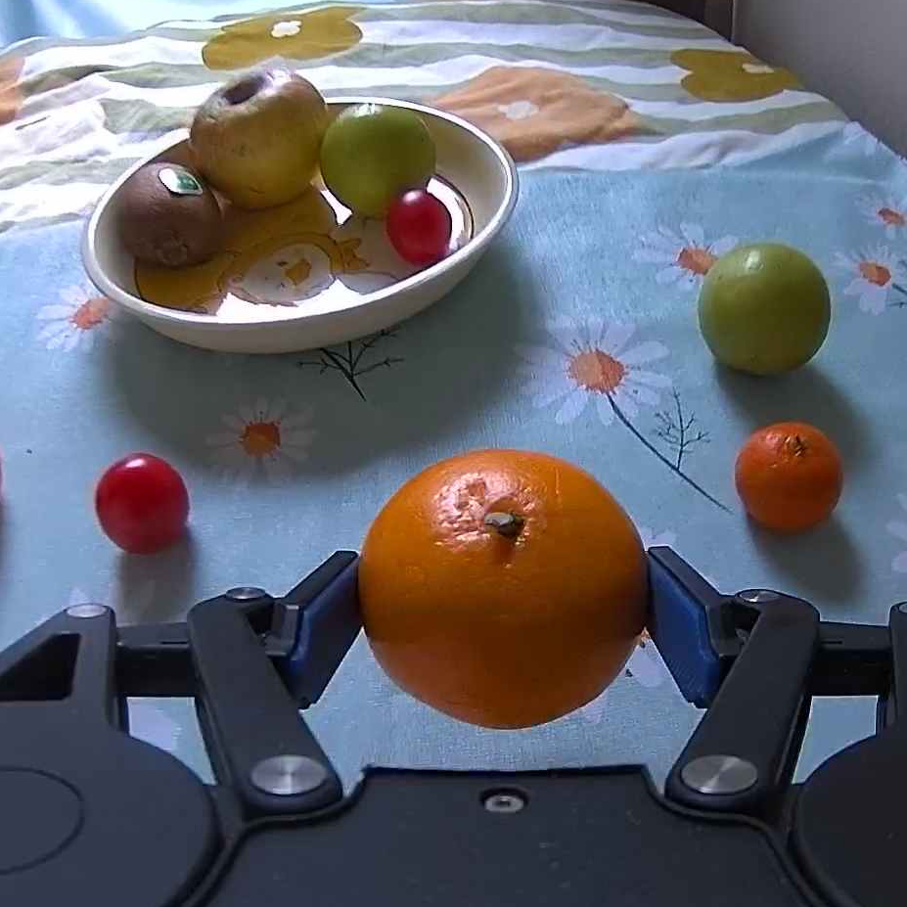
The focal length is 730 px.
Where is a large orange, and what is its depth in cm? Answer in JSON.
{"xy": [502, 570], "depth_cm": 12.2}
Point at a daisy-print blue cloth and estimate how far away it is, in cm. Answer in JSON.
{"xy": [566, 345], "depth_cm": 28.7}
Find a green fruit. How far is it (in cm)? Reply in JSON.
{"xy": [762, 297], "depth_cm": 25.4}
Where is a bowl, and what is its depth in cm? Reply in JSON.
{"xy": [306, 275], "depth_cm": 30.5}
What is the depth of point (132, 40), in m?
1.007
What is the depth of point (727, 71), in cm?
96.5
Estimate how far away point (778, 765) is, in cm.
6.2
